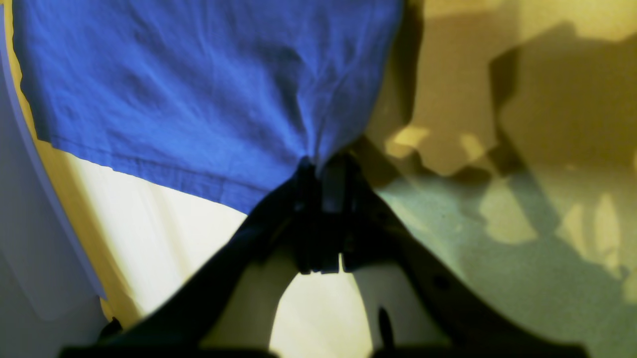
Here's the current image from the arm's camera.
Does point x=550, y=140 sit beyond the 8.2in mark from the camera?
no
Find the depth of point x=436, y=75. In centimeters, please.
10.2cm
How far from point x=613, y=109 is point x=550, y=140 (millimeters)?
18mm
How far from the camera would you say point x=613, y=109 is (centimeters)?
8.1cm
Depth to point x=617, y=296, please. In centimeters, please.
10.2cm
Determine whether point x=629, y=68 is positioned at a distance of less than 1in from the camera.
no
